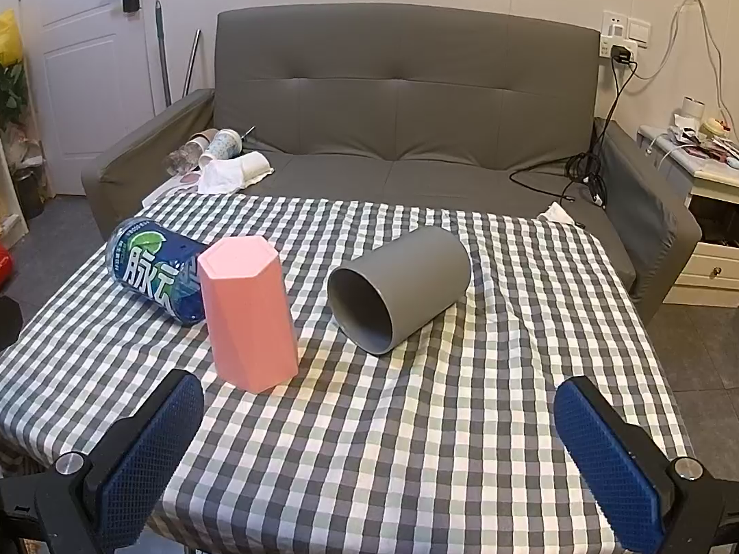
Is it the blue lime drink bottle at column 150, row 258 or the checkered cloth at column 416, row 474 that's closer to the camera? The checkered cloth
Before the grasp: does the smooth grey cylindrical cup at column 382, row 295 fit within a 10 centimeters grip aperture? Yes
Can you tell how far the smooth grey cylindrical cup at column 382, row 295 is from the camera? 28.0 centimeters
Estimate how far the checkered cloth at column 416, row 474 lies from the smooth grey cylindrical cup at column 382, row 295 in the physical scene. 11.9 centimeters
